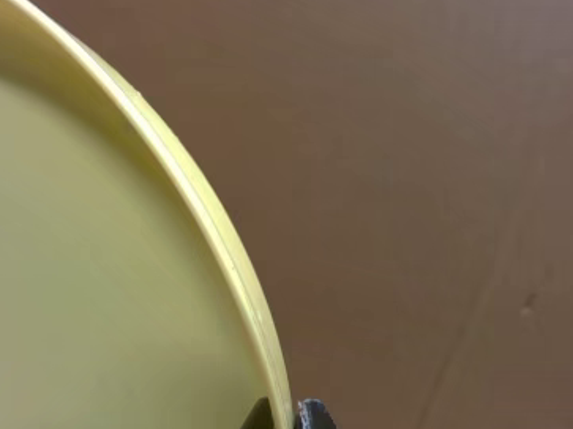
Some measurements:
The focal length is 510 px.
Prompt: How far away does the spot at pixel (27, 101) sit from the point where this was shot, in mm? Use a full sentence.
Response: Along the camera's viewing axis, the spot at pixel (27, 101) is 104mm out.

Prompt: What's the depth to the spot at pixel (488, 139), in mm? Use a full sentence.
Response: Relative to the camera, the spot at pixel (488, 139) sits at a depth of 410mm.

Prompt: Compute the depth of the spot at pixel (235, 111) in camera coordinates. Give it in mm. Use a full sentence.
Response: The depth of the spot at pixel (235, 111) is 466mm.

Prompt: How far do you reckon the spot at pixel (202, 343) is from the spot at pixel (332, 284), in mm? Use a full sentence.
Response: distance from the spot at pixel (202, 343) to the spot at pixel (332, 284) is roughly 395mm

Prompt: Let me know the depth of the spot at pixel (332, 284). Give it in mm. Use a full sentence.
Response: Measured from the camera, the spot at pixel (332, 284) is 487mm away.

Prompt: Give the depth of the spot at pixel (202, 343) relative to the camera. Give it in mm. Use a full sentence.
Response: The depth of the spot at pixel (202, 343) is 99mm.

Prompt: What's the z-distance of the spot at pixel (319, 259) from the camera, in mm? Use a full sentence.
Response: In camera coordinates, the spot at pixel (319, 259) has a depth of 484mm.

